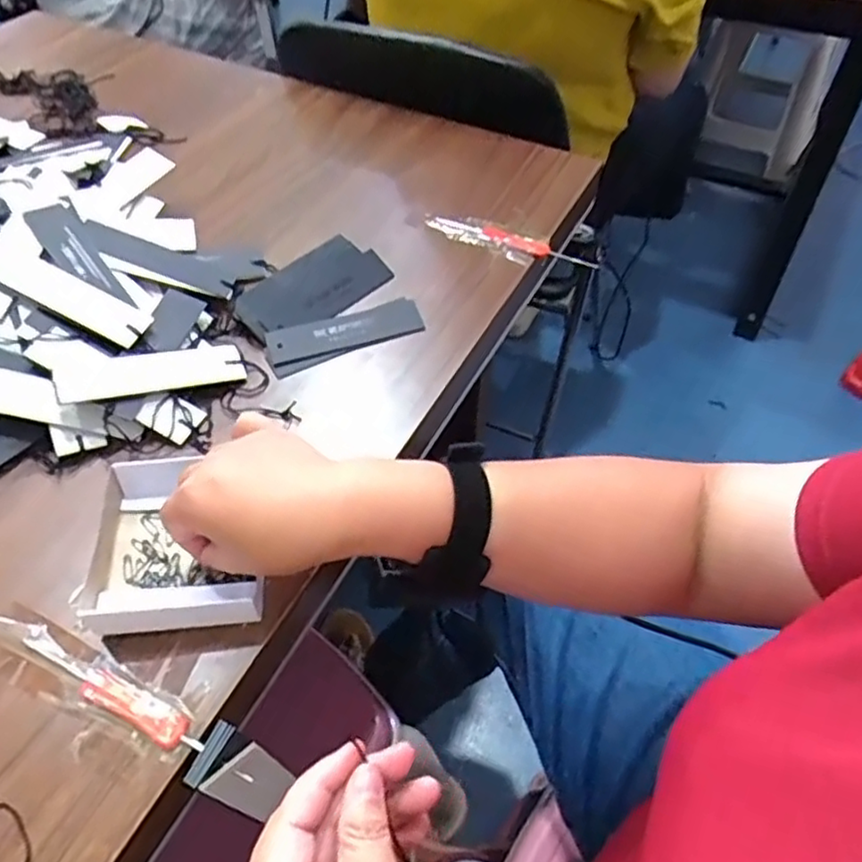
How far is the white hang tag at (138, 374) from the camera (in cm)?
49.4
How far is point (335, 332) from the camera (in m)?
0.543
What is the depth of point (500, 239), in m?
0.613
